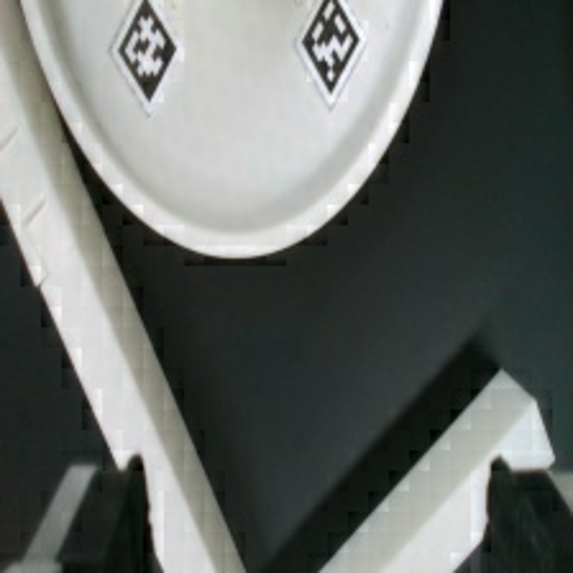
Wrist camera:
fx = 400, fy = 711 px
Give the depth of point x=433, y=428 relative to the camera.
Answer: 8.6 inches
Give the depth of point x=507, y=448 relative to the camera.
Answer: 7.7 inches
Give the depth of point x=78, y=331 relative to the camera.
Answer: 7.2 inches
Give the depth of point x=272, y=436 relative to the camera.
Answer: 8.5 inches
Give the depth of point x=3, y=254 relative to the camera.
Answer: 8.0 inches
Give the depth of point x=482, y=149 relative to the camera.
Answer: 8.1 inches
